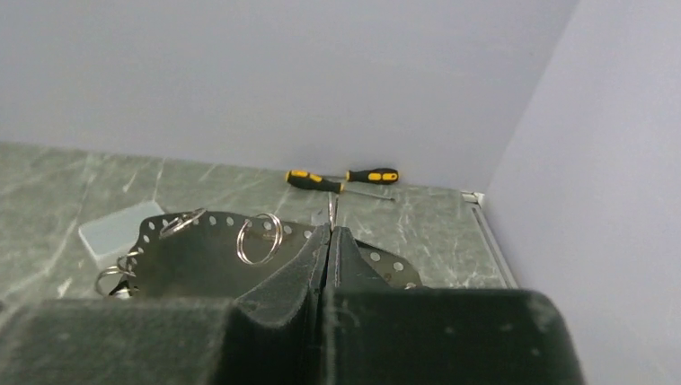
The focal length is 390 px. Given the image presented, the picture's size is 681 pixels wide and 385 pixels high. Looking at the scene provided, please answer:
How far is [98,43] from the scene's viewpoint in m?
0.581

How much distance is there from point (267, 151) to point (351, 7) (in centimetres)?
28.8

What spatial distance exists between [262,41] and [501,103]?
0.415 m

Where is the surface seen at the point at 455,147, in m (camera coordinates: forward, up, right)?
(0.726, 0.085, 0.215)

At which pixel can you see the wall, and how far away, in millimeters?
(231,61), 607 millimeters

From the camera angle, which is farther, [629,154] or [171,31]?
[171,31]

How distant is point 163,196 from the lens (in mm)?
632

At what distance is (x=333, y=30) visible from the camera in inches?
22.94

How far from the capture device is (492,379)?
0.095ft

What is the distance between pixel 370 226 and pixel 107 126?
48.1 cm

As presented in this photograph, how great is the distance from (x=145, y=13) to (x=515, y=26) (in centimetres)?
55.1

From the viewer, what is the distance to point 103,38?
576 millimetres

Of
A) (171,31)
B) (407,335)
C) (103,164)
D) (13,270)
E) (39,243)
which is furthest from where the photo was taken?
(103,164)

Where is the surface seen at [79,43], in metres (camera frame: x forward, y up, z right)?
(0.580, 0.223, -0.389)

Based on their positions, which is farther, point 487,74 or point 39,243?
point 487,74

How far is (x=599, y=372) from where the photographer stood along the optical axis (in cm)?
47.3

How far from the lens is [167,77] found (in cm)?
61.8

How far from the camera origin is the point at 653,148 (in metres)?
0.429
